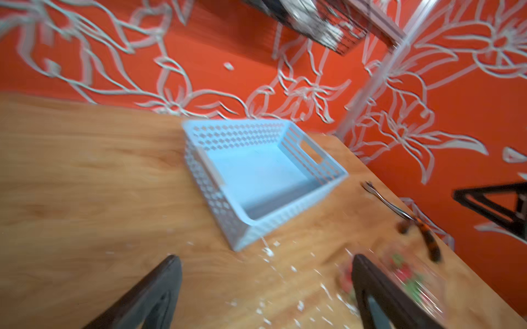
Looking down the gripper's axis, the fingertips are behind the blue basket located at 260,181 by 10.9 in.
For alignment with the blue basket located at 260,181, the direction of travel is left.
